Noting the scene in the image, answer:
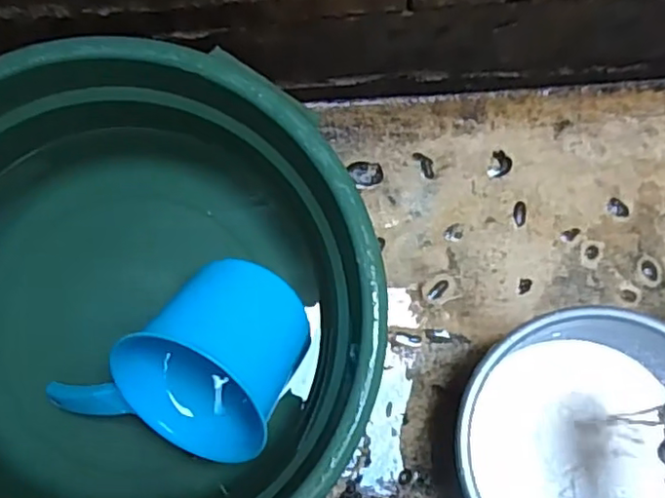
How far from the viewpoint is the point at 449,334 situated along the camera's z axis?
64.6 cm

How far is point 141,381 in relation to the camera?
46.5cm

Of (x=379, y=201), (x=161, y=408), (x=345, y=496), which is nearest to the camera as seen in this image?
(x=161, y=408)

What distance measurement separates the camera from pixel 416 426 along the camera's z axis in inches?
24.35

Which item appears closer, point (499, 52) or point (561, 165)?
point (499, 52)

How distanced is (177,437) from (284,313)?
13.7 cm

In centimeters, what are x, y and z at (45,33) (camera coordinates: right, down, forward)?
(-24.6, -18.1, 51.5)

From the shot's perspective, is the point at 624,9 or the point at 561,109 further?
the point at 561,109

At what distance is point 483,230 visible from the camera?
68.0 cm

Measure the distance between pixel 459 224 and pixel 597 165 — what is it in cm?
15.4

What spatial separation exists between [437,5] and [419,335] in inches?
11.77

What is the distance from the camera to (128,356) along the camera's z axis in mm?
455

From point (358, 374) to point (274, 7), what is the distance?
307mm

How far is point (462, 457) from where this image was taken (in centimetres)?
51.6

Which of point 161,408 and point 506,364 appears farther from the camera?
point 506,364

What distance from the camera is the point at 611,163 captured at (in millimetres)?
711

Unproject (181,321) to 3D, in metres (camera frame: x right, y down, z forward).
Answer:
(-0.117, 0.056, 0.455)

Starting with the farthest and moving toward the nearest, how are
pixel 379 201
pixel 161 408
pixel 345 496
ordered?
pixel 379 201, pixel 345 496, pixel 161 408

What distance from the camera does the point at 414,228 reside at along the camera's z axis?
0.672 metres

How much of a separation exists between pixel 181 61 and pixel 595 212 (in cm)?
45.2

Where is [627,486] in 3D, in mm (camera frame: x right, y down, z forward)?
(260, 218, 576)

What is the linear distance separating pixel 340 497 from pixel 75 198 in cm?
39.7

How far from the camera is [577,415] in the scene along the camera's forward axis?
1.923 ft
